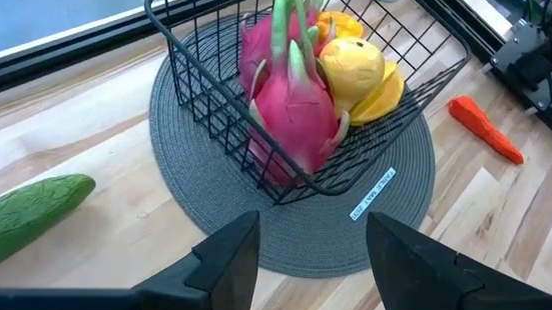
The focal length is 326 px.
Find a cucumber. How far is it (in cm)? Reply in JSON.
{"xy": [22, 218], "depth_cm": 24.4}
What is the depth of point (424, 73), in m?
0.516
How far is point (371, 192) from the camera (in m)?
0.390
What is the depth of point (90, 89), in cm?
33.3
